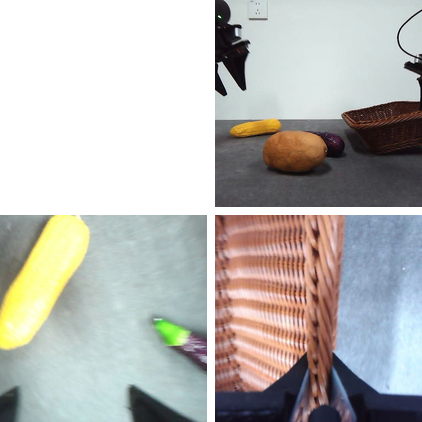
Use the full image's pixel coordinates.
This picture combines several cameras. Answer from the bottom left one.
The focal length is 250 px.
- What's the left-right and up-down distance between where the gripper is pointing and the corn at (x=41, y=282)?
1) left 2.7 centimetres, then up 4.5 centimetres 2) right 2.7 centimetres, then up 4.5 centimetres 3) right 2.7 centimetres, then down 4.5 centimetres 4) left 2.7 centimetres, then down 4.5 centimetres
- 1
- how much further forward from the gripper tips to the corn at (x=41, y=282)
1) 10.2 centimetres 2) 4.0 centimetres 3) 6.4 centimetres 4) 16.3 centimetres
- 1
